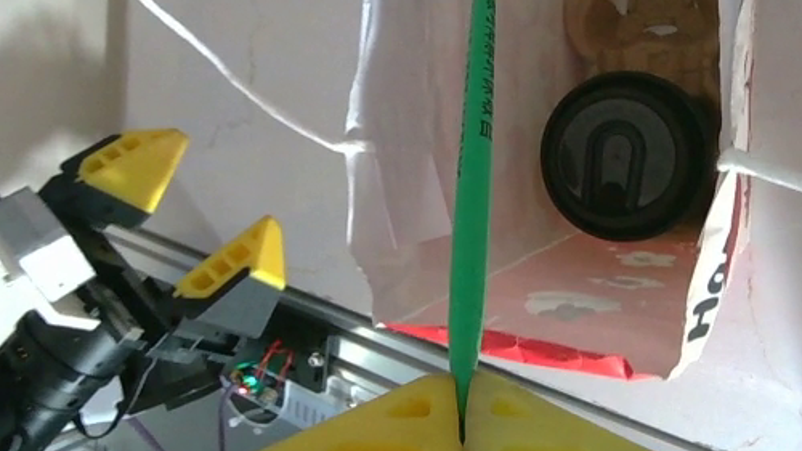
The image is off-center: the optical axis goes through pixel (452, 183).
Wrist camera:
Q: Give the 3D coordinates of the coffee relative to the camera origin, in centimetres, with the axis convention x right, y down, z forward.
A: (8.9, -1.4, 32.0)
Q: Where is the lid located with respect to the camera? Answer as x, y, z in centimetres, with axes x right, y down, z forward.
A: (7.7, 0.0, 32.6)
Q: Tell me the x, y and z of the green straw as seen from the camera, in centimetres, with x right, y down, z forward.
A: (0.4, -1.5, 11.5)
